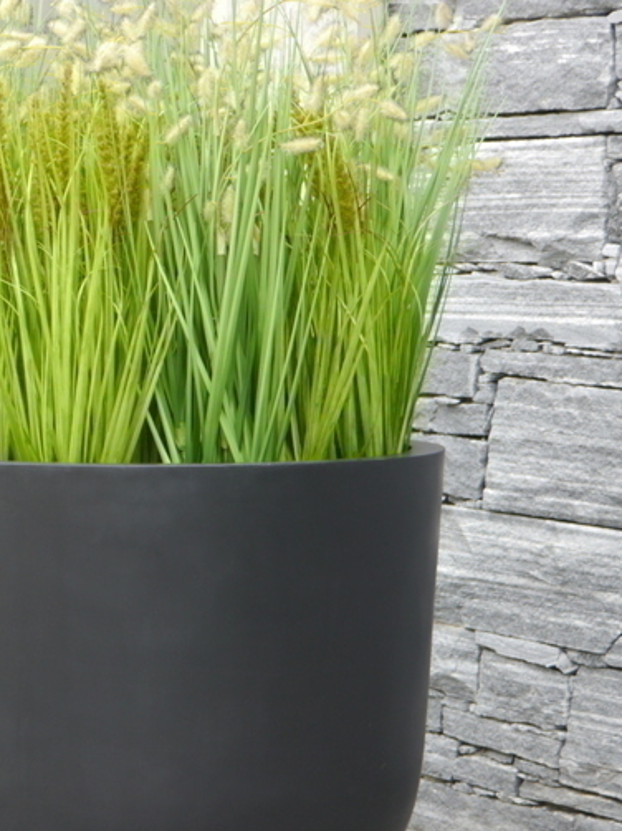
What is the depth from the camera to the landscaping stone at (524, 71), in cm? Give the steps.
Opposite edges: (439, 71), (612, 61)
Physical size across the view ≈ 22.2 cm
Apparent size = √((612 - 439)² + (71 - 61)²) = 173 px
Focal length ≈ 3200 px
Depth = focal length × physical size / apparent size = 3200 × 22.2 / 173 = 410.6 cm
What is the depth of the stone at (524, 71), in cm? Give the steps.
Opposite edges: (437, 60), (612, 50)
Physical size across the view ≈ 22.6 cm
Apparent size = √((612 - 437)² + (60 - 50)²) = 175 px
Depth = focal length × physical size / apparent size = 3200 × 22.6 / 175 = 413.3 cm
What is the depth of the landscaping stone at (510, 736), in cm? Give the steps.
Opposite edges: (442, 723), (560, 751)
Physical size across the view ≈ 15.7 cm
Apparent size = √((560 - 442)² + (751 - 723)²) = 121 px
Depth = focal length × physical size / apparent size = 3200 × 15.7 / 121 = 415.2 cm
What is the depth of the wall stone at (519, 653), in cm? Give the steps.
Opposite edges: (474, 636), (576, 665)
Physical size across the view ≈ 13.5 cm
Apparent size = √((576 - 474)² + (665 - 636)²) = 106 px
Depth = focal length × physical size / apparent size = 3200 × 13.5 / 106 = 407.5 cm
